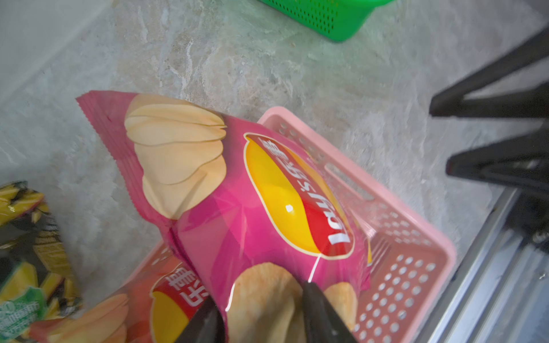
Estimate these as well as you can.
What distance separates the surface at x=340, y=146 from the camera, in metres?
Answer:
Maybe 0.305 metres.
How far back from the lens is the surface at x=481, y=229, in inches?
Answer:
Estimated at 11.3 inches.
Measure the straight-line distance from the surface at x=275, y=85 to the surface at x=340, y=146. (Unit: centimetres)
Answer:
Best guess: 14.2 centimetres.
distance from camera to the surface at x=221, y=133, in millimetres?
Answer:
Around 110 millimetres.
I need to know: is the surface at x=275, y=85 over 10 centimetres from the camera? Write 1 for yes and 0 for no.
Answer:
1
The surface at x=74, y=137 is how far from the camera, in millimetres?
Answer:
Estimated at 299 millimetres.
